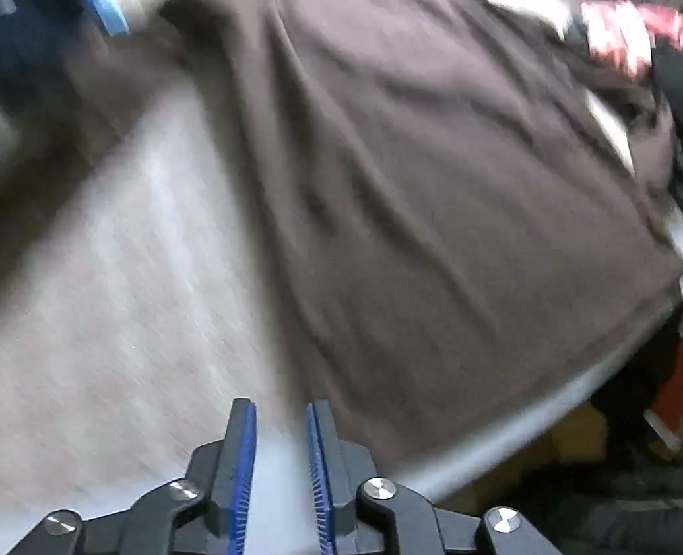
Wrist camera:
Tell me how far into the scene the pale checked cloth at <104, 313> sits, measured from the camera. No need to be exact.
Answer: 208 mm.
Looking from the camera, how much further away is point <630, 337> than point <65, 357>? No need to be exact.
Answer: 74 mm.
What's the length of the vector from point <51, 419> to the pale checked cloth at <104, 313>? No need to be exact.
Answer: 73 mm.
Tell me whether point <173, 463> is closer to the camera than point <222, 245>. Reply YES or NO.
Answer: YES.
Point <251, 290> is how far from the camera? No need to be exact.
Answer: 229 mm.
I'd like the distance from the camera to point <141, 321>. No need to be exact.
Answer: 211 mm.
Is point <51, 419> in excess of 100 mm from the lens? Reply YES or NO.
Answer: YES.
